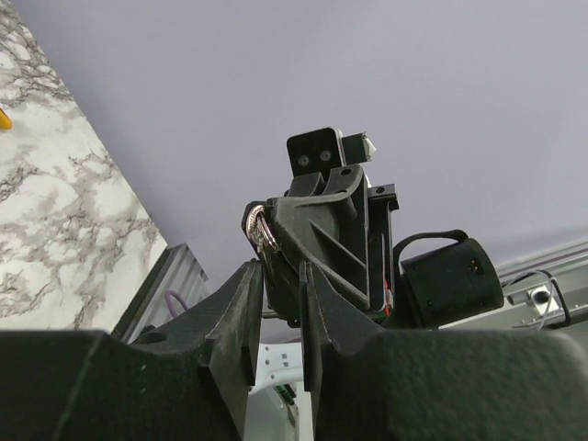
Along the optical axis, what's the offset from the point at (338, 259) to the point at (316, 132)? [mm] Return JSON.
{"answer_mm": 88}

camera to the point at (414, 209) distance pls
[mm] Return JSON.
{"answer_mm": 650}

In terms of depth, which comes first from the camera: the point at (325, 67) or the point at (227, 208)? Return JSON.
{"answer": "point at (325, 67)"}

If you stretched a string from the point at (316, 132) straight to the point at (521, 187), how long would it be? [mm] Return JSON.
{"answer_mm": 520}

